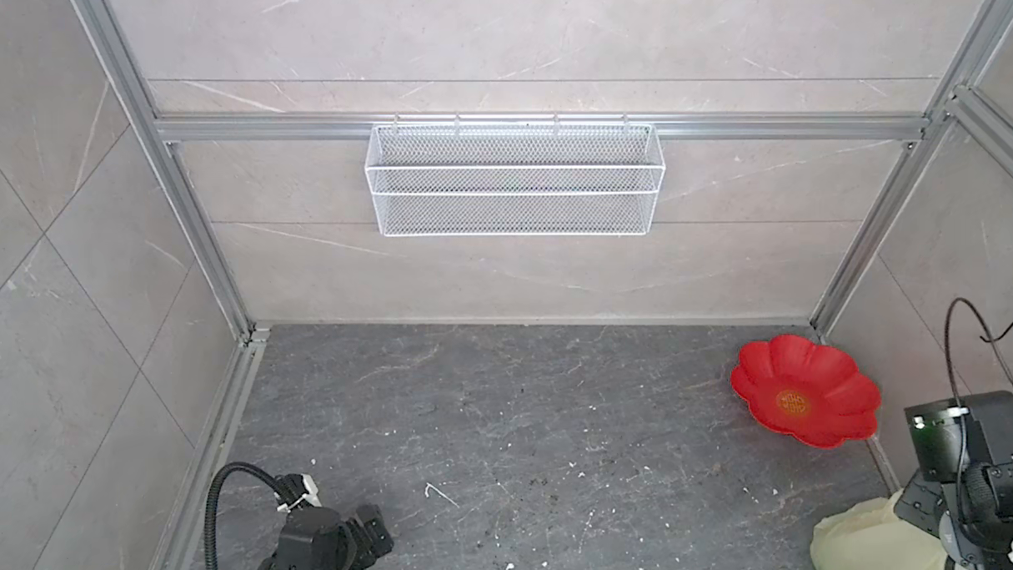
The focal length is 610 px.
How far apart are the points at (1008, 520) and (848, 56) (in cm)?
76.3
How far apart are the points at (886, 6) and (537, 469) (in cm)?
82.3
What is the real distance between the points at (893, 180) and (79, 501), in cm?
131.7
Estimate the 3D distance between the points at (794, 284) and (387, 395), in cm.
81.6
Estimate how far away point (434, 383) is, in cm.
114.2
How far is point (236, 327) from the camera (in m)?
1.233
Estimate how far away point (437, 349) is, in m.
1.191
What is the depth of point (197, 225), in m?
1.047
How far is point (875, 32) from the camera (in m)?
0.846
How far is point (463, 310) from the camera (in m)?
1.240
